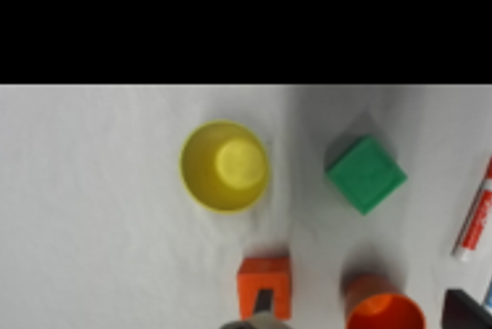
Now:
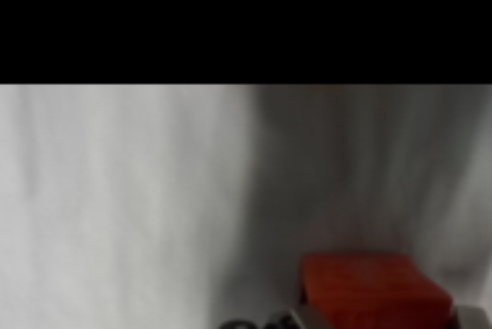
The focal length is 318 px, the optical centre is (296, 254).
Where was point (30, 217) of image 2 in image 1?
[129, 252]
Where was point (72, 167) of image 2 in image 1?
[146, 231]
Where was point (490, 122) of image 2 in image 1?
[314, 201]
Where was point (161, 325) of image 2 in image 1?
[186, 296]
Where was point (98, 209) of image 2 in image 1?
[157, 247]
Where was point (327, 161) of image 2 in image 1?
[249, 221]
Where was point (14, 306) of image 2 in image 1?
[122, 291]
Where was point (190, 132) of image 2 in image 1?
[192, 214]
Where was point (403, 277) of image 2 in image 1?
[275, 267]
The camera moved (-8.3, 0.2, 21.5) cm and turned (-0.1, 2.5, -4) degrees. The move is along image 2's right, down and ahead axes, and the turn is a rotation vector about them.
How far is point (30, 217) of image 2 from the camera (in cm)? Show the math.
In image 1: (129, 252)
Lens distortion: small
Without the rotation = (129, 252) rotated by (0.1, -2.5, 4) degrees = (111, 239)
Disparity in x = 111 - 30 = 81 px
Pixels from centre = 111 - 296 = -185 px
Depth = (focal length * move right - pixels from centre * move ahead) / disparity = (318 * (-8.3) - (-185) * 21.5) / 81 = (-2639.4 - (-3977.5)) / 81 = 1338.1 / 81 = 16.5 cm
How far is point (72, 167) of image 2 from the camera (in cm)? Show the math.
In image 1: (146, 231)
Lens distortion: small
Without the rotation = (146, 231) rotated by (0.1, -2.5, 4) degrees = (131, 219)
Disparity in x = 131 - 72 = 59 px
Pixels from centre = 131 - 296 = -165 px
Depth = (focal length * move right - pixels from centre * move ahead) / disparity = (318 * (-8.3) - (-165) * 21.5) / 59 = (-2639.4 - (-3547.5)) / 59 = 908.1 / 59 = 15.4 cm
